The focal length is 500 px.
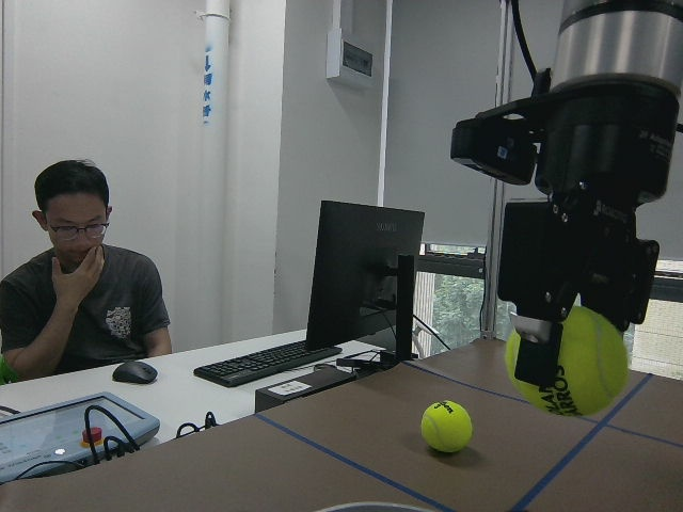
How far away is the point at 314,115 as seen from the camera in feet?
8.220

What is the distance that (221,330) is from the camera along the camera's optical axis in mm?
2659

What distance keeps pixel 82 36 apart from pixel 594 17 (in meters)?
2.570

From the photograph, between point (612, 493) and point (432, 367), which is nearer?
point (612, 493)

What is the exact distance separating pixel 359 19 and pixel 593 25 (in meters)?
2.634

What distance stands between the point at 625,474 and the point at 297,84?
2.173m

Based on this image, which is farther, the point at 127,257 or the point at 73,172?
the point at 127,257

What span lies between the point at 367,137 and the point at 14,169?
1.732 meters

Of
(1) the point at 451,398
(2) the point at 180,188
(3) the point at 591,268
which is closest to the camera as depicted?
(3) the point at 591,268

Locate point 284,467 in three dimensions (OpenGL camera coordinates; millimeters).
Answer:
(-71, -261, -615)

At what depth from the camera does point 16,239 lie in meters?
2.153

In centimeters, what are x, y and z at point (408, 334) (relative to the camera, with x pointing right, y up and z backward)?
(16.0, -18.4, -119.0)

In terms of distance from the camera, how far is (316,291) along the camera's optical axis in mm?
1006

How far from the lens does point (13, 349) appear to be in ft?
4.309

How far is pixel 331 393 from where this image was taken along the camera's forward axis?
0.879m

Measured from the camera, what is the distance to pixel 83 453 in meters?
0.761

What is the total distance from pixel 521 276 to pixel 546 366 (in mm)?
56

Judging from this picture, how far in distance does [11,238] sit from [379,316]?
177.9 centimetres

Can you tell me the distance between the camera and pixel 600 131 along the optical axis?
296 millimetres

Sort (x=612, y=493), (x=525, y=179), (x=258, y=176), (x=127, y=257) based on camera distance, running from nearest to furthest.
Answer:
(x=525, y=179), (x=612, y=493), (x=127, y=257), (x=258, y=176)

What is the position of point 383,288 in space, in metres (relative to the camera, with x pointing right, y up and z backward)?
(0.106, -0.077, -1.253)

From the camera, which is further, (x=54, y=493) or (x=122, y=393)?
(x=122, y=393)

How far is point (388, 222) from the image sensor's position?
1229 mm
